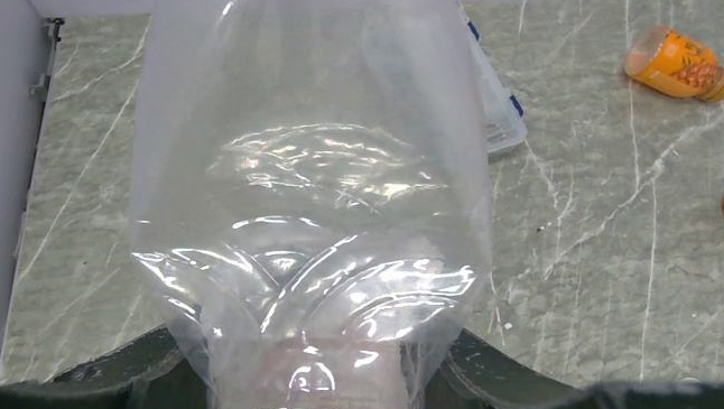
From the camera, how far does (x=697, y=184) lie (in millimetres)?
585

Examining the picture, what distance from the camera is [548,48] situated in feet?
2.167

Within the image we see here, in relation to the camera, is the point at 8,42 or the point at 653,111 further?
the point at 653,111

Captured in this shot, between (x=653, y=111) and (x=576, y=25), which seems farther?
(x=576, y=25)

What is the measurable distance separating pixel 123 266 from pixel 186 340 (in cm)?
47.2

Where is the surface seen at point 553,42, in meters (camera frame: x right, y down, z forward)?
(0.256, -0.217, 0.666)

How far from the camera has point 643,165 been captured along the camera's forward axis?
59.2cm

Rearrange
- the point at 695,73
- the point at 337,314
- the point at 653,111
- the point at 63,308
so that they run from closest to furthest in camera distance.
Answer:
the point at 337,314 → the point at 63,308 → the point at 695,73 → the point at 653,111

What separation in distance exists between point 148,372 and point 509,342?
1.553 feet

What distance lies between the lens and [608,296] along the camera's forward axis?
0.520m

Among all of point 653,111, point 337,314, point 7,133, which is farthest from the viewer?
point 653,111

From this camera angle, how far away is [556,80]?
64.0 centimetres

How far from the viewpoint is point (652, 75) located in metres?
0.598

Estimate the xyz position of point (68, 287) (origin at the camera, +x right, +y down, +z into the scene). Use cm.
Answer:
(-30.8, 8.7, 49.2)

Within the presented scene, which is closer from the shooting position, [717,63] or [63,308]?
[63,308]

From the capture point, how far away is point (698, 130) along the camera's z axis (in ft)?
2.026

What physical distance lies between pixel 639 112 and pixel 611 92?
43 mm

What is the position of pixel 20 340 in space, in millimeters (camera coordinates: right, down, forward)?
(-345, 137, 467)

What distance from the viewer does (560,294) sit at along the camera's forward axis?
0.518 m

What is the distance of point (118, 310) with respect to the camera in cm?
48.5

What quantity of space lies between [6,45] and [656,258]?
0.789 meters

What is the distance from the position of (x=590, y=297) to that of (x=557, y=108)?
24.3 cm

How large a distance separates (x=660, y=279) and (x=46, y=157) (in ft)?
2.328
